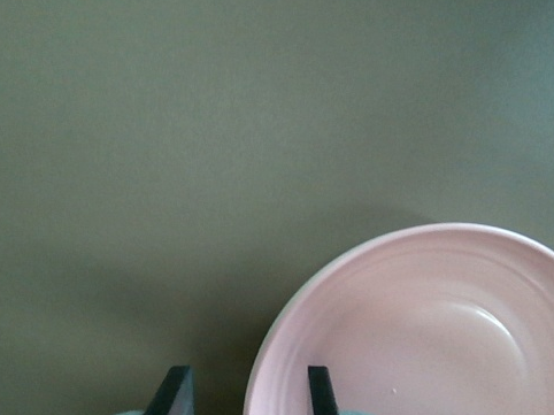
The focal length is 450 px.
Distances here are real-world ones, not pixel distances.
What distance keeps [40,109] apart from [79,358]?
0.128 meters

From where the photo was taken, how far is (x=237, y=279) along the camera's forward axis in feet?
0.763

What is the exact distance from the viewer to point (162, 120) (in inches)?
9.05

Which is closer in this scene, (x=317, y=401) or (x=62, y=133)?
(x=317, y=401)

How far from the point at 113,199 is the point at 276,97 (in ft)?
0.326

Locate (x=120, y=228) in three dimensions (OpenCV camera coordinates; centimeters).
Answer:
(-8.1, 1.1, 22.8)

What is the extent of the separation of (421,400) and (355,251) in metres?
0.095

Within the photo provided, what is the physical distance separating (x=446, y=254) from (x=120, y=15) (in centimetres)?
20.5

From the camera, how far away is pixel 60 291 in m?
0.226

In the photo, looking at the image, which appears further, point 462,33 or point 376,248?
point 462,33

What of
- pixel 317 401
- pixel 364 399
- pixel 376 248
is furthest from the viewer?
pixel 364 399

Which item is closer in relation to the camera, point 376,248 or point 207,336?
point 376,248

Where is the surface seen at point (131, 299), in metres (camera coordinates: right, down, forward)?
(-0.075, 0.048, 0.228)

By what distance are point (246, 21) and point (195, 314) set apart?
0.155m

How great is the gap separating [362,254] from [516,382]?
116 mm

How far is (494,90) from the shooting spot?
243 millimetres

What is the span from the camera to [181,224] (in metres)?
0.230

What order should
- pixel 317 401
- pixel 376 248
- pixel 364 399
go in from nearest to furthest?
pixel 317 401, pixel 376 248, pixel 364 399

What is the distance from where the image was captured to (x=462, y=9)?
24.2 cm

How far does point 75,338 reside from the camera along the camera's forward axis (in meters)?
0.226

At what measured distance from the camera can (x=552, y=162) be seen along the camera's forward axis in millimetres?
246

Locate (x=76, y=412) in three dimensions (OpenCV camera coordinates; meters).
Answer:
(-0.104, 0.106, 0.226)

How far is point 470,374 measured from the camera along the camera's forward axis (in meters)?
0.234
